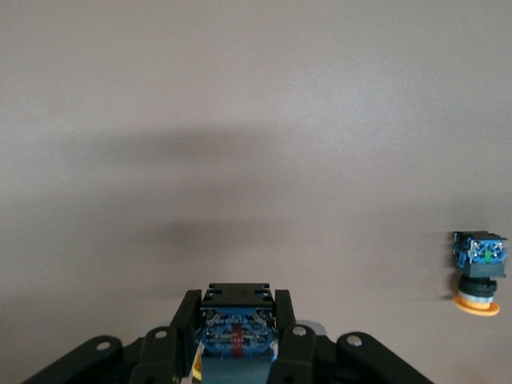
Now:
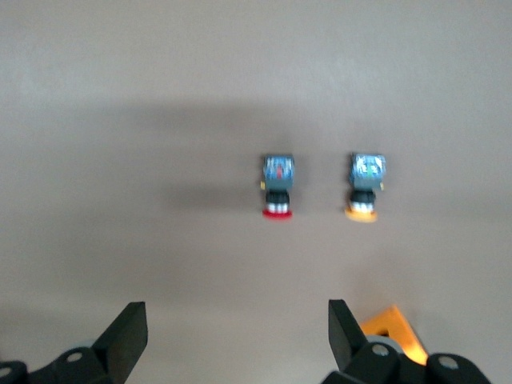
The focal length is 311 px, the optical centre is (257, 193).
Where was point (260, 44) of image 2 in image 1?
[344, 117]
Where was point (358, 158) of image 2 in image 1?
[472, 242]
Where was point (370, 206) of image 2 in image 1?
[490, 298]
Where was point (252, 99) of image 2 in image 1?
[335, 179]
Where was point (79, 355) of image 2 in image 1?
on the gripper
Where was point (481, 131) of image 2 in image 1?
out of view
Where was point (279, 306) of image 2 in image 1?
out of view
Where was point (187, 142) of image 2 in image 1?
[257, 233]
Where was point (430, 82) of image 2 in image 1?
out of view
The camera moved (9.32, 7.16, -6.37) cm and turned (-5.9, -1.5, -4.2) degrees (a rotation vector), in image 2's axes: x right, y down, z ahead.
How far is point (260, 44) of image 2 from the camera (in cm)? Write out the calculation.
Same point in image 1: (344, 117)
Lens distortion: small
Corrected for the turn = (344, 117) rotated by (5.9, 1.5, 4.2) degrees = (362, 89)
Parallax in x = 362 - 260 = 102 px
Pixels from centre = 362 - 257 = 105 px
Depth = (focal length · move right - pixels from centre · move ahead) / parallax = (311 · 9.32 - 105 · (-6.37)) / 102 = (2898.52 - (-668.85)) / 102 = 3567.37 / 102 = 35.0 cm
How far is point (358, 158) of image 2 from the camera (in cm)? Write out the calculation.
Same point in image 1: (472, 242)
Lens distortion: small
Corrected for the turn = (472, 242) rotated by (5.9, 1.5, 4.2) degrees = (478, 226)
Parallax in x = 478 - 358 = 120 px
Pixels from centre = 478 - 257 = 221 px
Depth = (focal length · move right - pixels from centre · move ahead) / parallax = (311 · 9.32 - 221 · (-6.37)) / 120 = (2898.52 - (-1407.77)) / 120 = 4306.29 / 120 = 35.9 cm
